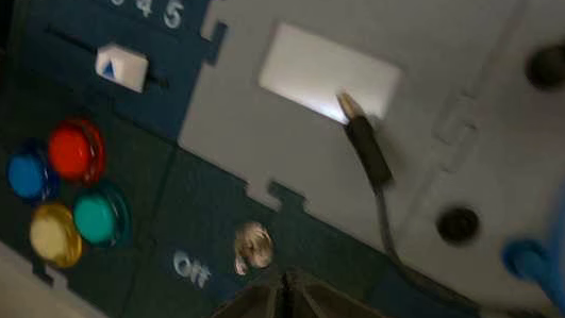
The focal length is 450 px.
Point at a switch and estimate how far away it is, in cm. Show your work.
Pixel: (120, 64)
Opposite edges: (96, 57), (145, 75)
Size in pixels = sqrt((145 - 96)^2 + (75 - 57)^2) = 52 px
Actual size: about 2.1 cm
Depth = focal length * actual size / size in pixels = 450 * 2.1 / 52 = 18.2 cm
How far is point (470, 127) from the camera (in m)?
0.149
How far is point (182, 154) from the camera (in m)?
0.195
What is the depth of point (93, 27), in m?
0.201
